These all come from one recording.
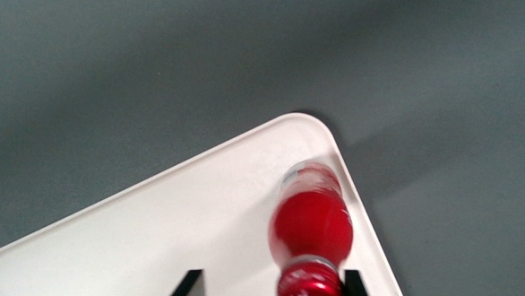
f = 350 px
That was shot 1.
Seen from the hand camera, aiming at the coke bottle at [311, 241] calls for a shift up.
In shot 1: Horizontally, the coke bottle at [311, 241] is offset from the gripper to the right.
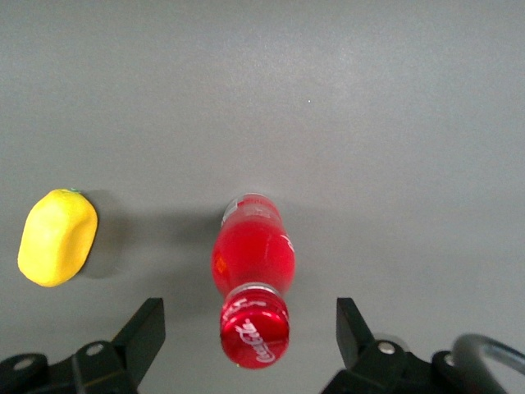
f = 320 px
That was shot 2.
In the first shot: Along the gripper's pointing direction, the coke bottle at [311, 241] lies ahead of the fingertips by 2 centimetres.
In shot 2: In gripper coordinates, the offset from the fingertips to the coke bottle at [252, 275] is 0 centimetres right, 2 centimetres up and 1 centimetre back.
